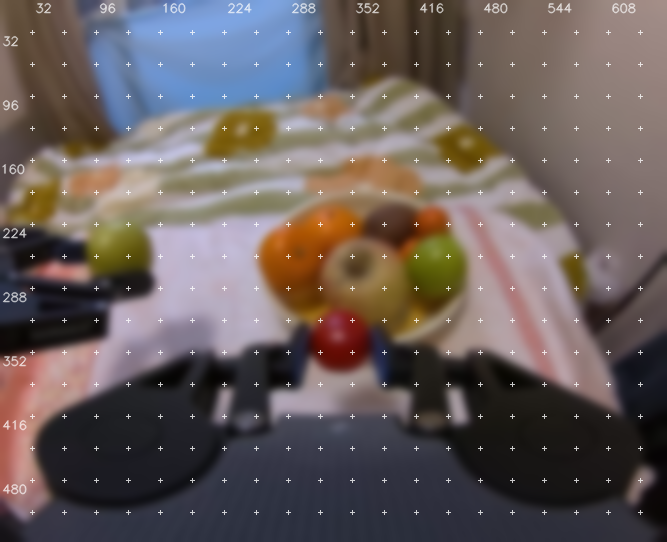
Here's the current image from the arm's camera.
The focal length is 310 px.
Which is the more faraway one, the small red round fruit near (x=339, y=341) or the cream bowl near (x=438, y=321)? the cream bowl
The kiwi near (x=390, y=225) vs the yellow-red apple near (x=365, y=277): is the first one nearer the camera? no
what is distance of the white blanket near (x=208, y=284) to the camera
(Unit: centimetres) 31.8 cm
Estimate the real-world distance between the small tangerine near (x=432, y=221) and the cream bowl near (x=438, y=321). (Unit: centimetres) 10.5 cm
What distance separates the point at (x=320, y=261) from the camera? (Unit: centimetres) 26.3 cm
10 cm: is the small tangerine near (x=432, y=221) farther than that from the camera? yes
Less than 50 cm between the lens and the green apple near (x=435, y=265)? yes
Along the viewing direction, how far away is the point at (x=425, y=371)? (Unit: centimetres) 8.2 cm
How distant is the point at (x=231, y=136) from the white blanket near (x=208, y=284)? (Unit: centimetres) 73.7 cm
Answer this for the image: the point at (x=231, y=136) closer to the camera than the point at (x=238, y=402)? no
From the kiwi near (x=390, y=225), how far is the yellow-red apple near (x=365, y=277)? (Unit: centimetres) 9.6 cm
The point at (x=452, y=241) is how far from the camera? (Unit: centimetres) 24.7 cm
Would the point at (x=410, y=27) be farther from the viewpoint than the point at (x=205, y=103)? no
